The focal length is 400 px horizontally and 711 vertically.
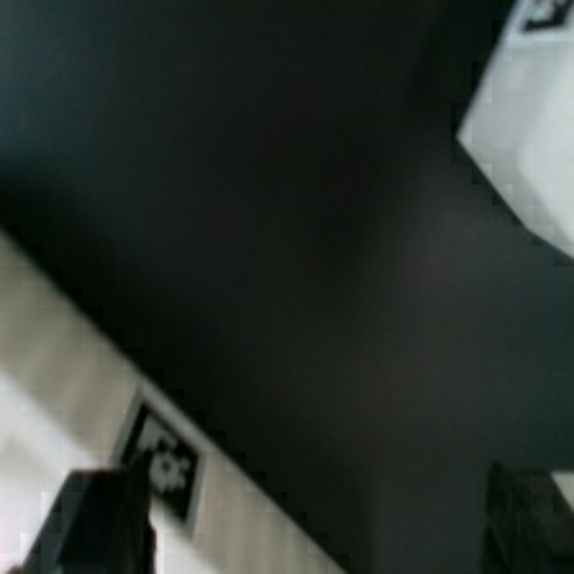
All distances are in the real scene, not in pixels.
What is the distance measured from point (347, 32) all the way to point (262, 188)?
0.114 feet

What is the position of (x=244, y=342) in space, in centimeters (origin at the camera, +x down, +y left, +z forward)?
(1.1, 1.5, 12.8)

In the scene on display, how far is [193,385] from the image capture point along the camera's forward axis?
12.9 centimetres

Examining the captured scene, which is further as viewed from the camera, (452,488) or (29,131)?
(452,488)

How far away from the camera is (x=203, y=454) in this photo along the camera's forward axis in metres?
0.13

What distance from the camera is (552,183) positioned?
0.328 feet

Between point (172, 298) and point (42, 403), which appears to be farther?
point (172, 298)

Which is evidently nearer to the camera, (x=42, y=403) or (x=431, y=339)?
(x=42, y=403)

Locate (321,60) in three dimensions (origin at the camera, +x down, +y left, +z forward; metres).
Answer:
(-0.036, -0.009, 0.116)

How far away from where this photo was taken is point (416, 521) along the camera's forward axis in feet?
0.47

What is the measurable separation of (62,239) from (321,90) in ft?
0.26

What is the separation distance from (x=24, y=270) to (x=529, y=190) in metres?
0.14

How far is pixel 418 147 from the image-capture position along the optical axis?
4.82 inches

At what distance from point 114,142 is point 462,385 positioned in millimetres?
118

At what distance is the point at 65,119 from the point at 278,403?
7.8 centimetres

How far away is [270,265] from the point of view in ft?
0.41

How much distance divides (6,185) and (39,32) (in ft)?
0.09

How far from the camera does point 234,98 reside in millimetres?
116

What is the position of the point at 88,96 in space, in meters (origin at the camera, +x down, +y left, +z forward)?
(-0.029, 0.057, 0.113)

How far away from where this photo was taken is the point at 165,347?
0.13m

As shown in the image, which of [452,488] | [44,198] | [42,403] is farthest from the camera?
[452,488]

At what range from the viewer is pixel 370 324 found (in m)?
0.13

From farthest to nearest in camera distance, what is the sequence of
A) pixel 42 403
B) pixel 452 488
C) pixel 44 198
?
pixel 452 488 → pixel 44 198 → pixel 42 403
